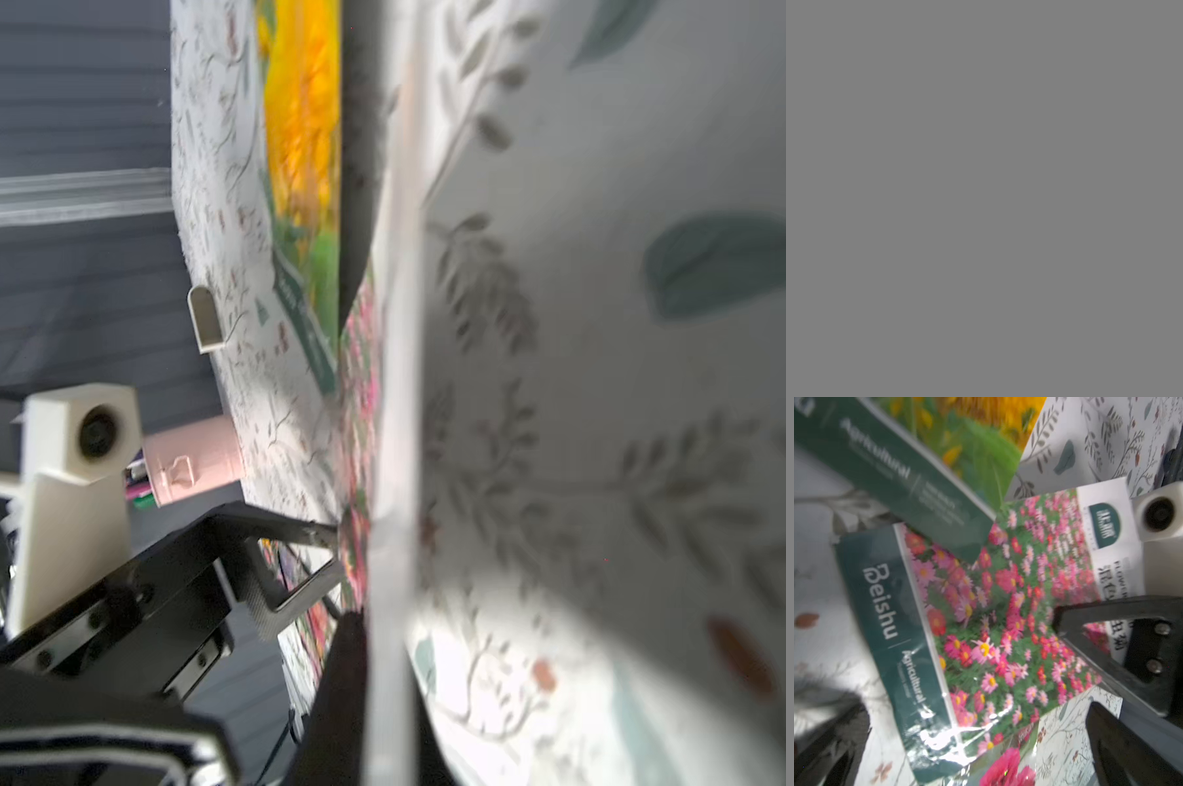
(1) how far do I still have to push forward to be even with the pink-daisy packet at (x=999, y=616)
Give it in mm. Roughly is fine. Format: JSON
Solution: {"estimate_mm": 33}
(2) which way in the cam pic up or down so the jaws face the pink-daisy packet at (x=999, y=616)
Format: JSON
Solution: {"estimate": "up"}
(3) Estimate how far the pink bloom at (x=1005, y=767) sits to the left or right of the gripper tips. Give it in mm. Roughly is fine. Format: JSON Count right as positive.
Solution: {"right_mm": 28}
